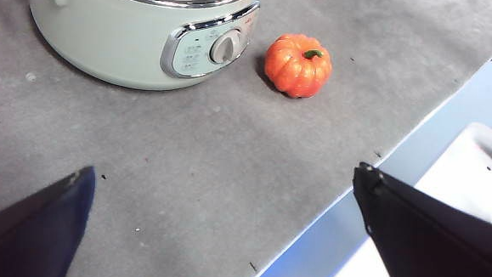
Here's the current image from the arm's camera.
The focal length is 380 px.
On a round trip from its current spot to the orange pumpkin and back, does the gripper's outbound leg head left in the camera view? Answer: No
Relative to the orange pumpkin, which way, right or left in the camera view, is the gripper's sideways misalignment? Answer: Left
